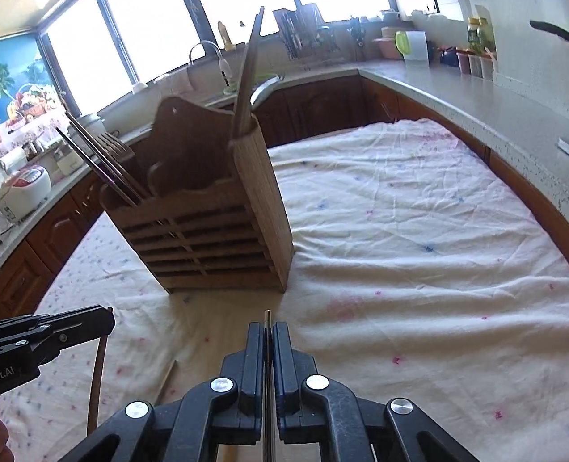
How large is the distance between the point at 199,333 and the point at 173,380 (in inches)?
2.00

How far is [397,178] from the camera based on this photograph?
1.128 feet

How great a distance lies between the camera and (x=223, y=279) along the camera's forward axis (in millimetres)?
251

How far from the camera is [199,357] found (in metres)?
0.209

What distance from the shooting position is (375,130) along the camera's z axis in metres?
0.482

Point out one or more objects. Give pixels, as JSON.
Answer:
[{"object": "thin metal chopstick", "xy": [268, 422]}]

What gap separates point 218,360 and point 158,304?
11.4 centimetres

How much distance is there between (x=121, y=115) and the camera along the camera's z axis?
169.7 centimetres

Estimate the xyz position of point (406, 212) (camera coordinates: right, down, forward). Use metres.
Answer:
(0.136, -0.023, 0.287)

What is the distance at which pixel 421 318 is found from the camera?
0.185 metres

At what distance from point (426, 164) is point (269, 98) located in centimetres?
99.0

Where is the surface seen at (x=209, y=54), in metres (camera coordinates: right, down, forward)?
(-0.456, -1.162, 1.478)

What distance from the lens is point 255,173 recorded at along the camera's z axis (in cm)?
20.2

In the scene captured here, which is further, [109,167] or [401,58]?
[401,58]

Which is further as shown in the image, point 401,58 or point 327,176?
point 401,58

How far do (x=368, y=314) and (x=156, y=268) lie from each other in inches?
8.20

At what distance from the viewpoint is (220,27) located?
1.357 metres

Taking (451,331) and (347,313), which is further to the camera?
(347,313)
